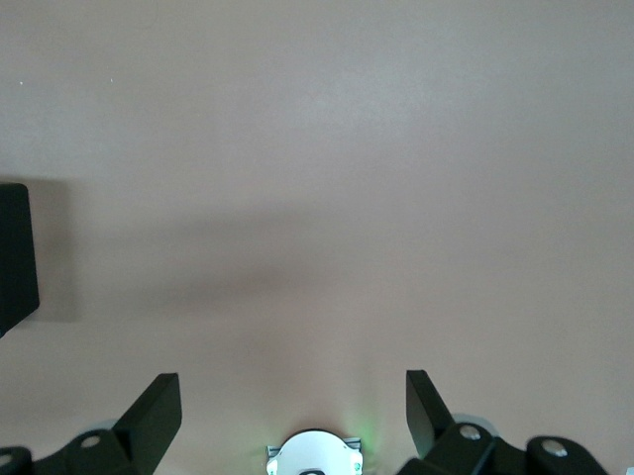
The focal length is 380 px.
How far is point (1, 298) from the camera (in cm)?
57.2
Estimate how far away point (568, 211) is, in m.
0.645
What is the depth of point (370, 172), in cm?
62.7
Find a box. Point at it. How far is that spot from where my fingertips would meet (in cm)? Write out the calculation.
Where the fingertips would meet: pixel (294, 378), depth ≈ 16.4 cm
Box: pixel (15, 252), depth ≈ 60.6 cm
Forward = object depth − fingertip depth = 60.6 − 16.4 = 44.2 cm
Right of the fingertips ≈ -47.4 cm
Down from the fingertips ≈ -3.8 cm
Distance = √(forward² + right² + down²) = √(44.2² + (-47.4)² + (-3.8)²) = 64.9 cm
